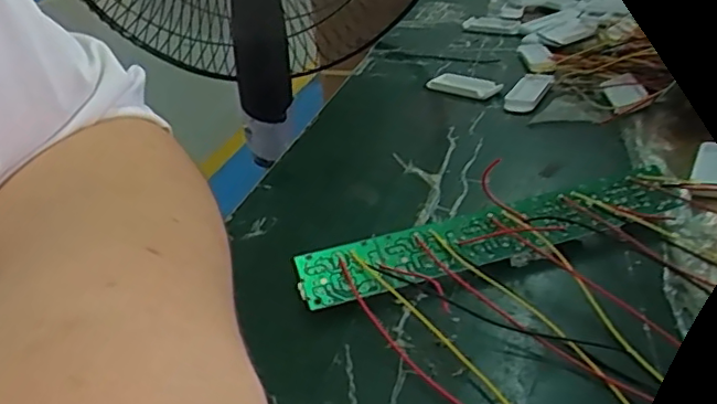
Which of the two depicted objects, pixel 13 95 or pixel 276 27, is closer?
pixel 13 95

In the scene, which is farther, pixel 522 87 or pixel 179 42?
pixel 179 42

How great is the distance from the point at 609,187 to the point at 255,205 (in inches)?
7.08

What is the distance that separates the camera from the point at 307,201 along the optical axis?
1.182 ft

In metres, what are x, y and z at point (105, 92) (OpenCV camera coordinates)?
(-0.106, -0.046, 0.276)

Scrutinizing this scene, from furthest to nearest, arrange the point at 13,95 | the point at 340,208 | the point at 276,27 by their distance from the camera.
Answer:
the point at 276,27 > the point at 340,208 > the point at 13,95

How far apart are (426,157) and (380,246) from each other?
0.409ft

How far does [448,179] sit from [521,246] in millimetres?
87

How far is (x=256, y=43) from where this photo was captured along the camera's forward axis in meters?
0.692

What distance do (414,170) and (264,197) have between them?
8.7cm

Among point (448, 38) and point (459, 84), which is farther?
point (448, 38)

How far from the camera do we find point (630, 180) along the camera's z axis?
0.308 metres

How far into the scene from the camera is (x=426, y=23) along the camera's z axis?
68.0 centimetres

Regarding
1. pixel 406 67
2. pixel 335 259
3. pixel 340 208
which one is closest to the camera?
pixel 335 259

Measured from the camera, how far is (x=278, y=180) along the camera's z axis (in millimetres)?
383

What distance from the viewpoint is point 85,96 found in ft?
0.870

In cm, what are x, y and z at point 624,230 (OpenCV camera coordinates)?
(11.8, 1.2, 29.2)

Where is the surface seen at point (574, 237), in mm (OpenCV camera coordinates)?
(96, 16, 294)

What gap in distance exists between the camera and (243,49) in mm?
697

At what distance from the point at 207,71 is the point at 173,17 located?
3.11 inches

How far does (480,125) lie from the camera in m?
0.430

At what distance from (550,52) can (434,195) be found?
24.2 centimetres

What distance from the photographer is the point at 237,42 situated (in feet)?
2.273
